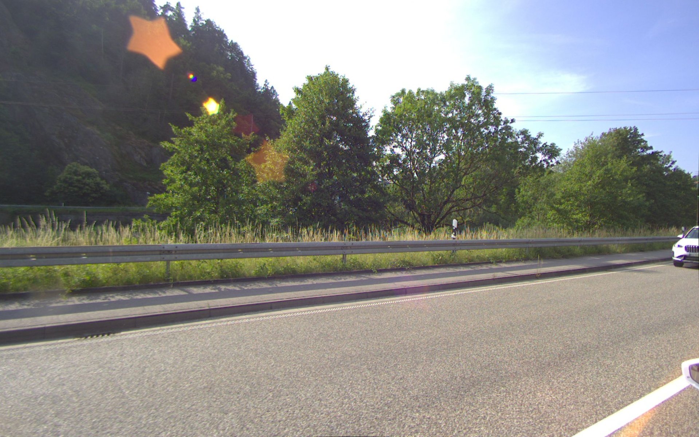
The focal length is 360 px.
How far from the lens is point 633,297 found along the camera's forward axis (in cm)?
732

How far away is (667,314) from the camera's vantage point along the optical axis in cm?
599

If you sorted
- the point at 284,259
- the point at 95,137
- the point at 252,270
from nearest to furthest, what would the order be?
the point at 252,270 → the point at 284,259 → the point at 95,137

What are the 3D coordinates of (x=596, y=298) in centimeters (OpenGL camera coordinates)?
(489, -149, -718)

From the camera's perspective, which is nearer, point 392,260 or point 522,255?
point 392,260

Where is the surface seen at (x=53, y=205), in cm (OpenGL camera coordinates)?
(-4851, 242, -5815)

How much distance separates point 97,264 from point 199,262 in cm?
172

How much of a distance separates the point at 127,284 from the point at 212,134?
555 inches

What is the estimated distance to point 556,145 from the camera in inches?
915

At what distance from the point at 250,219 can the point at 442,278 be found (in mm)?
13158

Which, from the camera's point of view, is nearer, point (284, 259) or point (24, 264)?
point (24, 264)

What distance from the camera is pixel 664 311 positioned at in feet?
20.0

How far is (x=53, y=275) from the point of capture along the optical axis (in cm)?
614

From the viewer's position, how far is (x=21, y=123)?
2826 inches

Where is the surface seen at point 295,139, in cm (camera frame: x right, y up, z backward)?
(-307, 422, -1934)

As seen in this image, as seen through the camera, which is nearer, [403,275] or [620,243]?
[403,275]

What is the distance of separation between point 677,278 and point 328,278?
9.83 meters

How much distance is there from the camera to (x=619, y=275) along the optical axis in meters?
10.5

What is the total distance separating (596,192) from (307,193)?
74.5 ft

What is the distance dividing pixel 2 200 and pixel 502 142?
81409 millimetres

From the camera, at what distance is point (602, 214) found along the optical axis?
92.5 ft

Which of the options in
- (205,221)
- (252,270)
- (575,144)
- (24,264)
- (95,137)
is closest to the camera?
(24,264)

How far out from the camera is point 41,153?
2788 inches
